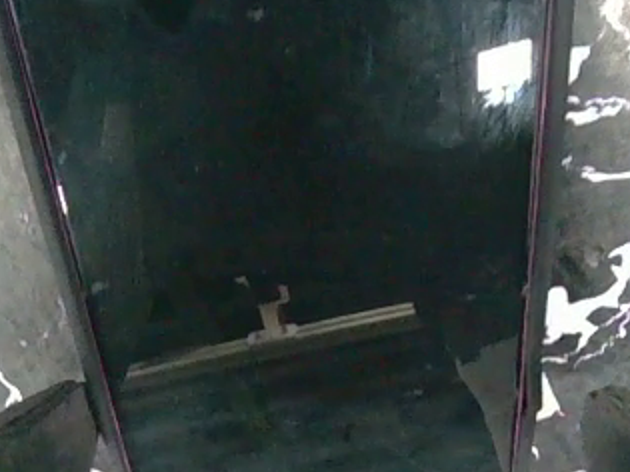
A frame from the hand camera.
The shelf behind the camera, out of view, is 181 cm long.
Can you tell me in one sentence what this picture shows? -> A close view of a dark, glossy panel with thin purplish edges, showing a bright reflection and a pale bar shape, with a grey surface and shiny white patches around it.
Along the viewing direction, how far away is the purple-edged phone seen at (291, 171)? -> around 4.9 inches
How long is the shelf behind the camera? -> 181 cm
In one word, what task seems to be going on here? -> Unclear
